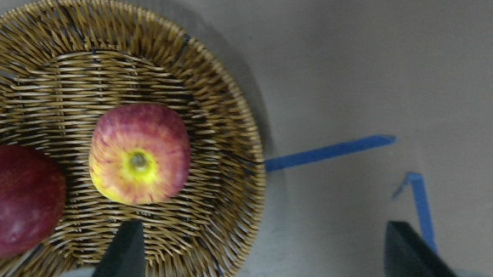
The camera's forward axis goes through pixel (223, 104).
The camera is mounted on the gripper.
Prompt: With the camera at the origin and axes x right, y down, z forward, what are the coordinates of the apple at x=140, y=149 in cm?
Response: (-5.1, 2.8, 24.4)

